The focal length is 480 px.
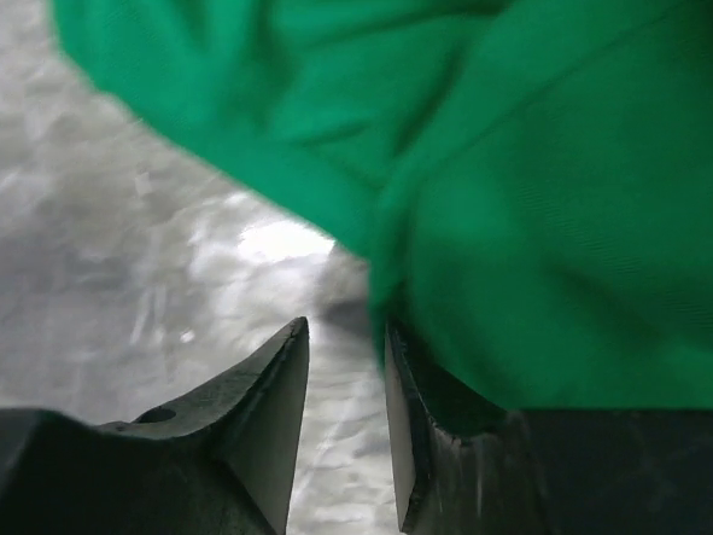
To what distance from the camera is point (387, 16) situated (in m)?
0.101

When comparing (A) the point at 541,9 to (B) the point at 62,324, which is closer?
(A) the point at 541,9

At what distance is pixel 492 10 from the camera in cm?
10.1

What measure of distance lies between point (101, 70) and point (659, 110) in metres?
0.129

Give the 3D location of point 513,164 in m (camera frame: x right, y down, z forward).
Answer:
(0.039, -0.025, 0.118)

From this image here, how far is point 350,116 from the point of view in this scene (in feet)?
0.380

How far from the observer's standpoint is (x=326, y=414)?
175mm

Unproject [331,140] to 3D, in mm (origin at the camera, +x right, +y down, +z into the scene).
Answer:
(-7, -34, 126)

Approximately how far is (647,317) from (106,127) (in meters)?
0.169

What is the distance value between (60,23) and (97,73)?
1.4 centimetres

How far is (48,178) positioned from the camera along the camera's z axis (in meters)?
0.160

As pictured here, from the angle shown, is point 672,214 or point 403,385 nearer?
point 403,385

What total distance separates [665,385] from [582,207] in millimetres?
59

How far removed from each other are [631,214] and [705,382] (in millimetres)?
54

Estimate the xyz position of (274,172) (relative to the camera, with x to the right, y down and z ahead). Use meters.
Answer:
(-0.024, -0.028, 0.139)

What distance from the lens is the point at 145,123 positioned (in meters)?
0.146

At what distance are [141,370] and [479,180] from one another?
144 mm

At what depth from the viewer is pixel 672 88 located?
0.106 meters

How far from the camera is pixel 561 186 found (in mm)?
117

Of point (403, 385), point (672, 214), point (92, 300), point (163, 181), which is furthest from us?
point (92, 300)

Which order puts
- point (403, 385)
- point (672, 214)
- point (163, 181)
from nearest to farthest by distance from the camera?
1. point (403, 385)
2. point (672, 214)
3. point (163, 181)

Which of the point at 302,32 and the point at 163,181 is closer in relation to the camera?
the point at 302,32

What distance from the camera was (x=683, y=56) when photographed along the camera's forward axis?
0.339ft
